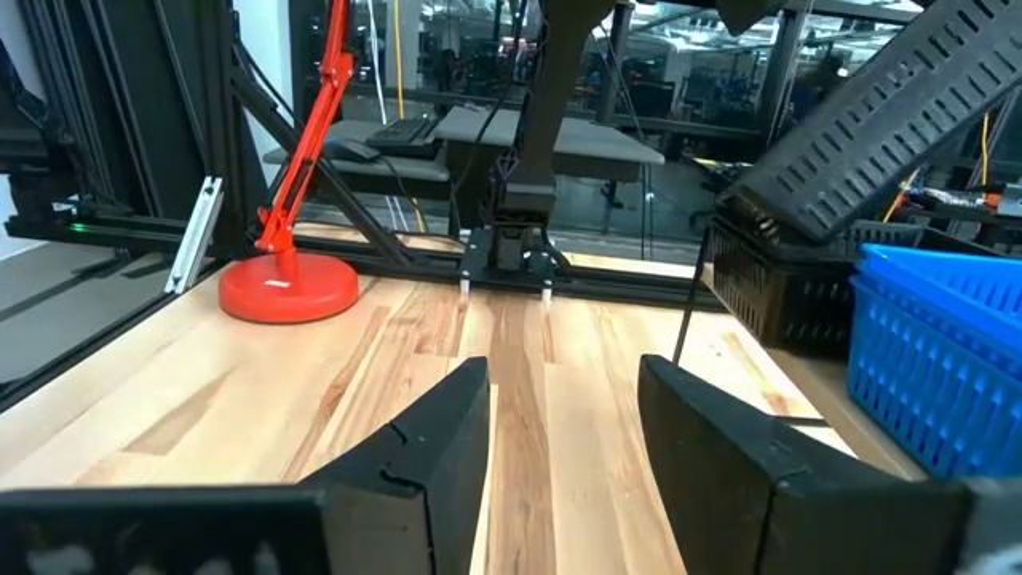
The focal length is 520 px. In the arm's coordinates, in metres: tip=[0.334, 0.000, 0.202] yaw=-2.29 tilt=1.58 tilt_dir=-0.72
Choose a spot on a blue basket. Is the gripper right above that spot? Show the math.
Blue basket: at (934, 364)
Going straight down, the gripper lands: below the picture
Error right in the picture ≈ 0.150 m
Error up in the picture ≈ 0.077 m
Picture right, in the arm's axes = (cos(yaw), sin(yaw)) = (cos(-2.29), sin(-2.29)) = (-0.659, -0.752)
Picture up, in the arm's axes = (-sin(yaw), cos(yaw)) = (0.752, -0.659)
Move = error right × picture right + error up × picture up = 0.150 × (-0.659, -0.752) + 0.077 × (0.752, -0.659) = (-0.041, -0.164) m
Target = tip + move = (0.334, 0.000) + (-0.041, -0.164) = (0.293, -0.164) m
Distance to move = √((-0.041)² + (-0.164)²) = 0.169 m
Lined up (within 0.02 m)? 0.169 ≥ 0.02, so no
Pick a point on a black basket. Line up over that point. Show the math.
Black basket: at (783, 288)
Going straight down, the gripper lands: below the picture
Error right in the picture ≈ 0.127 m
Error up in the picture ≈ 0.154 m
Picture right, in the arm's axes = (cos(yaw), sin(yaw)) = (cos(-2.29), sin(-2.29)) = (-0.659, -0.752)
Picture up, in the arm's axes = (-sin(yaw), cos(yaw)) = (0.752, -0.659)
Move = error right × picture right + error up × picture up = 0.127 × (-0.659, -0.752) + 0.154 × (0.752, -0.659) = (0.032, -0.197) m
Target = tip + move = (0.334, 0.000) + (0.032, -0.197) = (0.366, -0.197) m
Distance to move = √(0.032² + (-0.197)²) = 0.200 m
Lined up before the move (within 0.02 m)? 0.200 ≥ 0.02, so no
